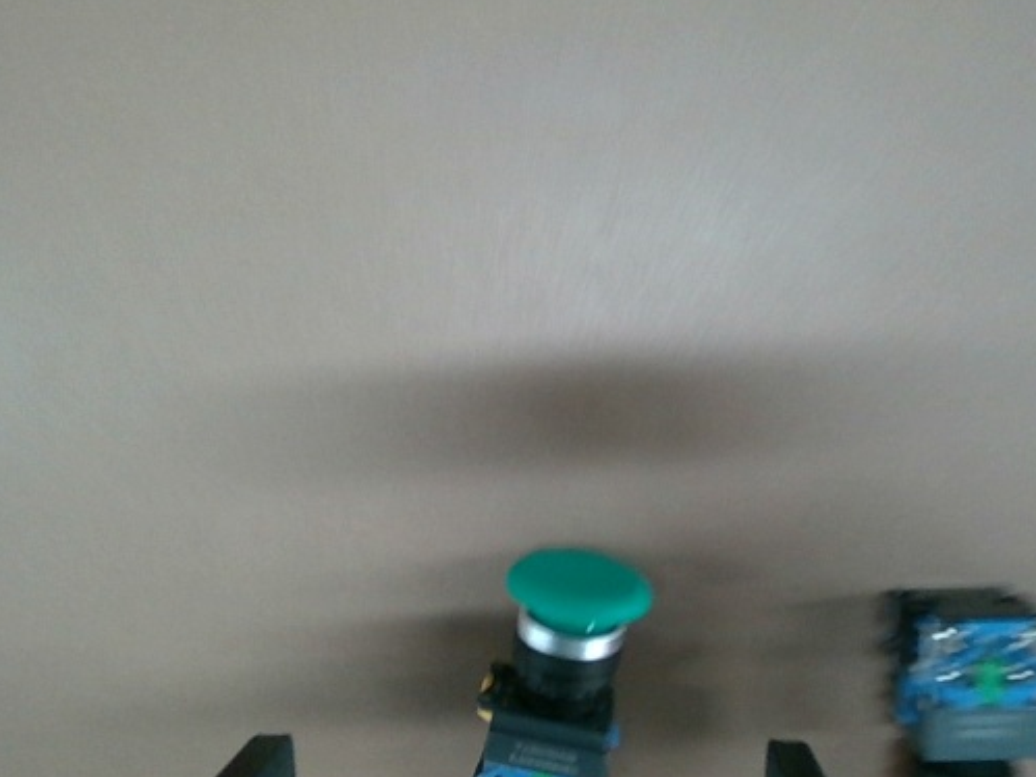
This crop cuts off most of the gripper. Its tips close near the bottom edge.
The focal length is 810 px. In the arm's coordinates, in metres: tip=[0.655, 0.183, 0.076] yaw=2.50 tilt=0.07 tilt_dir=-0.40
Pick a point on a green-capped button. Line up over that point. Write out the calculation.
Green-capped button: pixel (555, 684)
Where the gripper would land: (560, 670)
Gap right in the image ≈ -0.002 m
Gap up in the image ≈ -0.004 m
Image right, in the arm's axes = (cos(yaw), sin(yaw)) = (cos(2.50), sin(2.50)) = (-0.801, 0.598)
Image up, in the arm's axes = (-sin(yaw), cos(yaw)) = (-0.598, -0.801)
Move = gap right * image right + gap up * image up = -0.002 * (-0.801, 0.598) + (-0.004) * (-0.598, -0.801) = (0.004, 0.002) m
New position = tip + move = (0.655, 0.183) + (0.004, 0.002) = (0.659, 0.185) m
Length of the move = sqrt(0.004^2 + 0.002^2) = 0.004 m
Lined up before the move (within 0.02 m)? 0.004 < 0.02, so yes
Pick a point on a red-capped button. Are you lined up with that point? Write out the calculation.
Red-capped button: pixel (978, 742)
Where the gripper would land: (560, 670)
Gap right in the image ≈ 0.110 m
Gap up in the image ≈ -0.018 m
Image right, in the arm's axes = (cos(yaw), sin(yaw)) = (cos(2.50), sin(2.50)) = (-0.801, 0.598)
Image up, in the arm's axes = (-sin(yaw), cos(yaw)) = (-0.598, -0.801)
Move = gap right * image right + gap up * image up = 0.110 * (-0.801, 0.598) + (-0.018) * (-0.598, -0.801) = (-0.077, 0.080) m
New position = tip + move = (0.655, 0.183) + (-0.077, 0.080) = (0.578, 0.263) m
Length of the move = sqrt((-0.077)^2 + 0.080^2) = 0.111 m
Lined up (within 0.02 m)? 0.111 >= 0.02, so no
